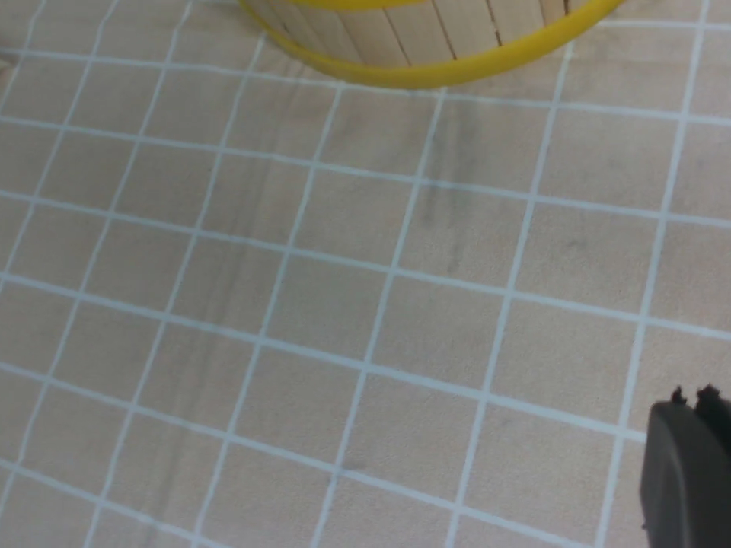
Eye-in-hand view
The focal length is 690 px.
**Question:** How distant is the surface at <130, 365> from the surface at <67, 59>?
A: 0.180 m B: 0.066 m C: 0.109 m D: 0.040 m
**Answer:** A

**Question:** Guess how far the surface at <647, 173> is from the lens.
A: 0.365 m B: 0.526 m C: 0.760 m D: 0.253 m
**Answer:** D

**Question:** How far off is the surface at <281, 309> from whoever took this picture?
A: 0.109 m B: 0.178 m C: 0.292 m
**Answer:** C

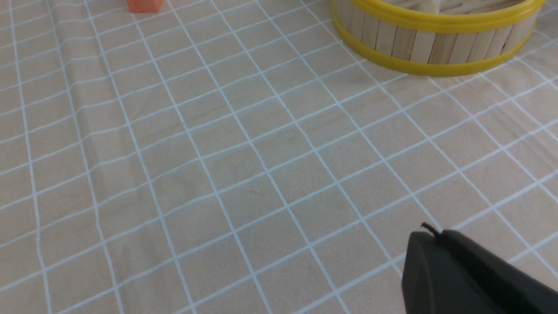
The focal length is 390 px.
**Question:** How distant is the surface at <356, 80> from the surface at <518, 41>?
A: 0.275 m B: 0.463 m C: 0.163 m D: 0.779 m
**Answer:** C

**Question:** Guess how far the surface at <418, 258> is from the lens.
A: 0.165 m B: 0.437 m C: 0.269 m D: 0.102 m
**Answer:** D

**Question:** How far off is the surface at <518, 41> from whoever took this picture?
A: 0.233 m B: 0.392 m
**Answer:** B

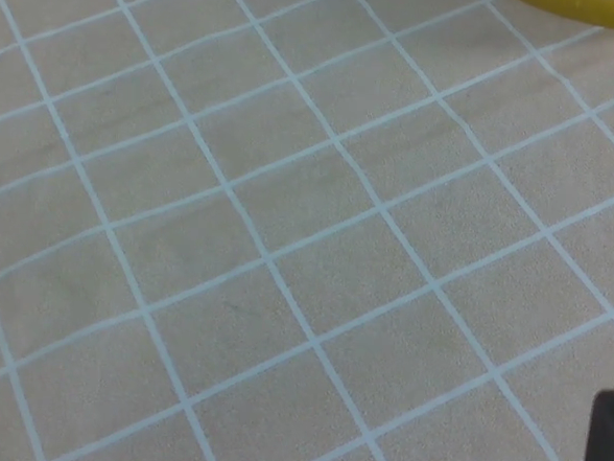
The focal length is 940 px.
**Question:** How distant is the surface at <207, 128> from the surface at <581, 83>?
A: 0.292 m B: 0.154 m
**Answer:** B

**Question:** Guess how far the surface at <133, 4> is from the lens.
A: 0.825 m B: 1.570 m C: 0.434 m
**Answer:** C

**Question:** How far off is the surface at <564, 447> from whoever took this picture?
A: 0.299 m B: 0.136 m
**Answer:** A

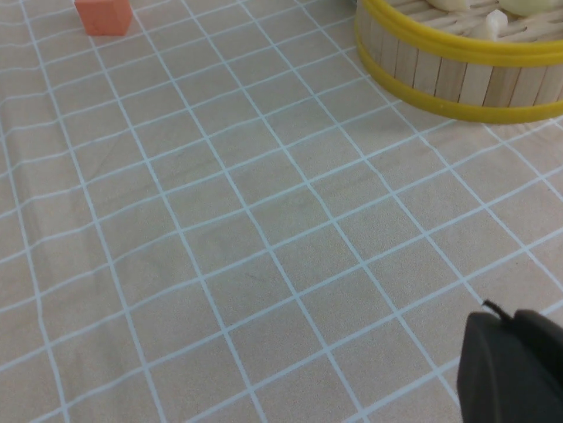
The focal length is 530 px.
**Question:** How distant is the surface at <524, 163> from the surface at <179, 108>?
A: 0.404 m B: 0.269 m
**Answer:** B

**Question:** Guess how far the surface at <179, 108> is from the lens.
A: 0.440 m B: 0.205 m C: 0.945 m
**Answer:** A

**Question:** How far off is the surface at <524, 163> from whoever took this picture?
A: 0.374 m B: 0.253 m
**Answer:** A

